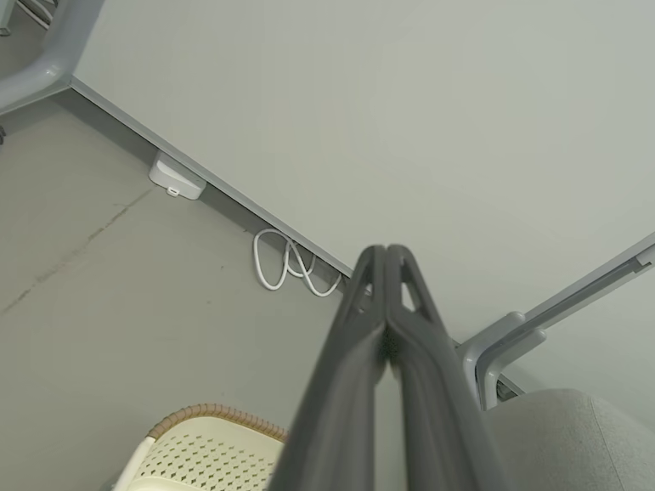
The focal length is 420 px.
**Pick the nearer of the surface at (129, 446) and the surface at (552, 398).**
surface at (129, 446)

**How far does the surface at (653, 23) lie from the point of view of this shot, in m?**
0.500

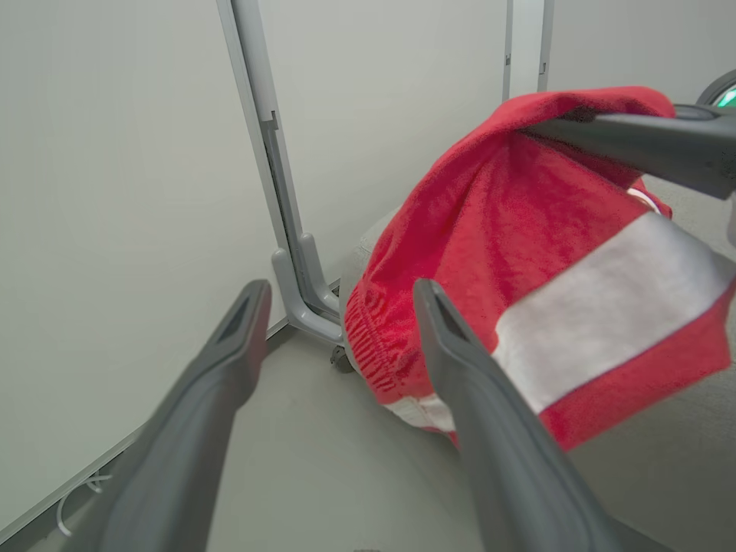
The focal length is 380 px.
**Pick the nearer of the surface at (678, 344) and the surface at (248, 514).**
surface at (678, 344)

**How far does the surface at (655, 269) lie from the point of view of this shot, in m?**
0.133

